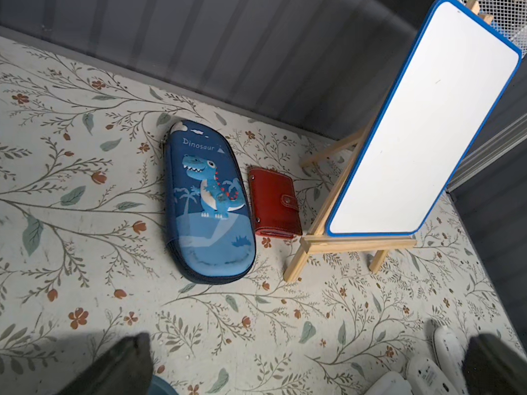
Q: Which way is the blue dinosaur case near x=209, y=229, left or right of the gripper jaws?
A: Left.
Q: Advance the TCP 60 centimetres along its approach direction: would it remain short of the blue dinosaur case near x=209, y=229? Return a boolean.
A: False
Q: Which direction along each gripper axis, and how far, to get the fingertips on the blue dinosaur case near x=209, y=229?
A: Left 11.3 centimetres, down 16.4 centimetres, forward 26.5 centimetres.
